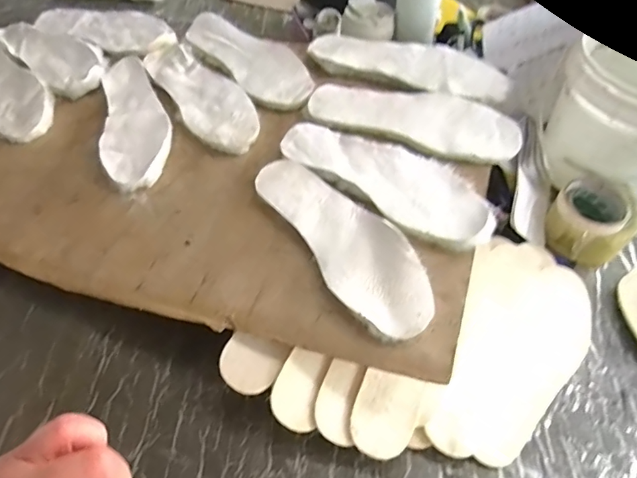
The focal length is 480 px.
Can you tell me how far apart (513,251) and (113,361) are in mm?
513

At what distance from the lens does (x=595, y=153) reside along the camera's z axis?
2.070 ft

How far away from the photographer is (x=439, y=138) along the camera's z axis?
0.601 metres

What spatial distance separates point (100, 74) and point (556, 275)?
28.26 inches

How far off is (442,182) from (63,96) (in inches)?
23.20

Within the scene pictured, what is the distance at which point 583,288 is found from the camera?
60.7cm

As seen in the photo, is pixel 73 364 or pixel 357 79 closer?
pixel 73 364

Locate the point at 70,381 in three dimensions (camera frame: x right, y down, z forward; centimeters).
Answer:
(-28.0, 16.1, 54.3)

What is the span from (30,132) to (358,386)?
0.586 metres

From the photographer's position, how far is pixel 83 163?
658 millimetres

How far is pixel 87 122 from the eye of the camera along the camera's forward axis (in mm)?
707

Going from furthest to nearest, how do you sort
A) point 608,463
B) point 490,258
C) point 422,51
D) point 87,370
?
point 422,51, point 490,258, point 87,370, point 608,463

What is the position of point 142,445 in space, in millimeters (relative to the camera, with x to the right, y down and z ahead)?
(-184, 215, 502)

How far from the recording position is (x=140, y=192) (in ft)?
2.026

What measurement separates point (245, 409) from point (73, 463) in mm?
309

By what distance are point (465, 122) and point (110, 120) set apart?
48.7 centimetres

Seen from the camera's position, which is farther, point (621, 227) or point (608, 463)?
point (621, 227)

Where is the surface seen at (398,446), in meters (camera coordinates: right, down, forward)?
(0.080, 0.207, 0.481)

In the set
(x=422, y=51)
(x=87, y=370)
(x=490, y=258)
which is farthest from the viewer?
(x=422, y=51)

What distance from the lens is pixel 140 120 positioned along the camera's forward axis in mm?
676

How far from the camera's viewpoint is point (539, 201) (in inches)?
26.24

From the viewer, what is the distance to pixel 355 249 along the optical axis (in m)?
0.517

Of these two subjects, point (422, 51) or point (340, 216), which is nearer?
point (340, 216)
